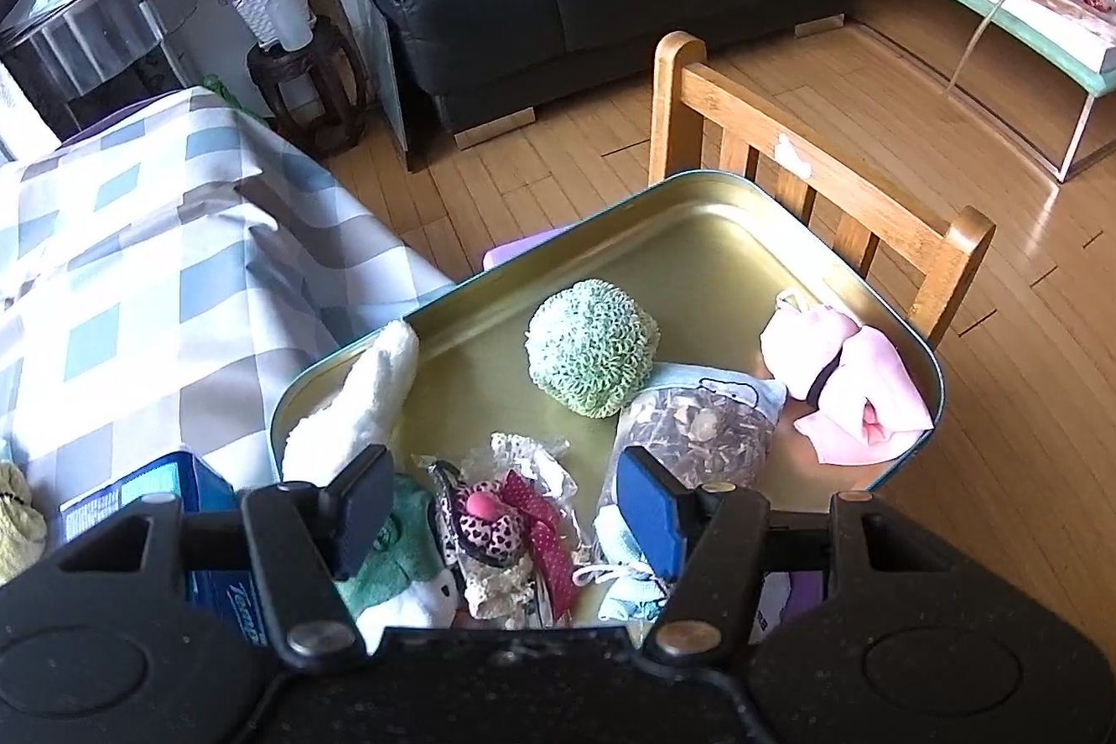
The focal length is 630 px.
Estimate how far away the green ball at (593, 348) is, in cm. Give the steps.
Real span ≈ 6.0 cm
Endpoints: (537, 310), (644, 382)
Span in pixels = √((644 − 537)² + (382 − 310)²) = 129 px
Depth = focal length × real span ÷ span in pixels = 630 × 6.0 ÷ 129 = 29.3 cm
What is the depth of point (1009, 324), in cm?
66.2
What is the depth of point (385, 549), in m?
0.221
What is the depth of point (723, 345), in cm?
31.1
